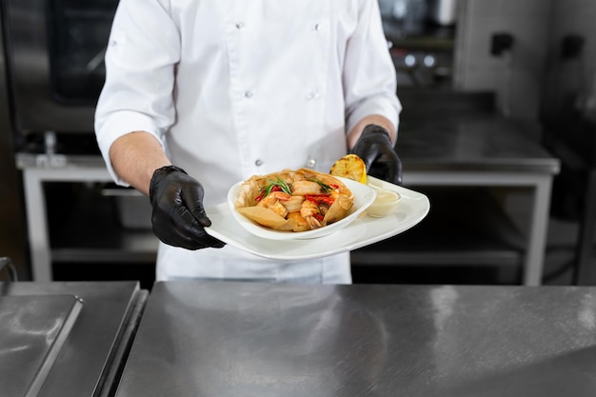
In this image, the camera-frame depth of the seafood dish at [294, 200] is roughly 141.5 centimeters.
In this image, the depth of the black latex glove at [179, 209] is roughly 140.0 centimeters.
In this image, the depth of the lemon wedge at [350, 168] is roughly 152.1 centimeters.
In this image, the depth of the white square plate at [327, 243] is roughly 139.7 centimeters.
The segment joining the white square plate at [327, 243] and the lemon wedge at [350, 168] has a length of 16.4 centimeters.
